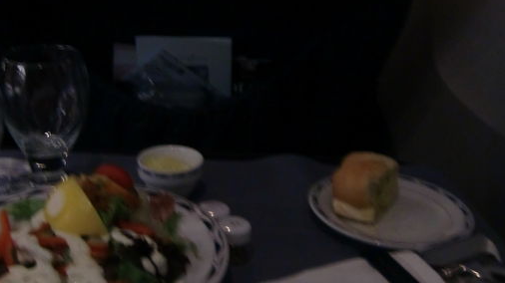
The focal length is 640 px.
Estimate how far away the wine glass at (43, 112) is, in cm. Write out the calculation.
Endpoints: (42, 44), (51, 180)
Real size ≈ 13.1 cm
Apparent size = √((51 - 42)² + (180 - 44)²) = 136 px
Depth = focal length · real size / apparent size = 640 · 13.1 / 136 = 61.6 cm
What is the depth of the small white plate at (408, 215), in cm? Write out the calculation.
Endpoints: (312, 212), (472, 213)
Real size ≈ 13.8 cm
Apparent size = √((472 - 312)² + (213 - 212)²) = 160 px
Depth = focal length · real size / apparent size = 640 · 13.8 / 160 = 55.2 cm
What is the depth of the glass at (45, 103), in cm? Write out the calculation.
Endpoints: (37, 44), (50, 179)
Real size ≈ 13.0 cm
Apparent size = √((50 - 37)² + (179 - 44)²) = 136 px
Depth = focal length · real size / apparent size = 640 · 13.0 / 136 = 61.2 cm
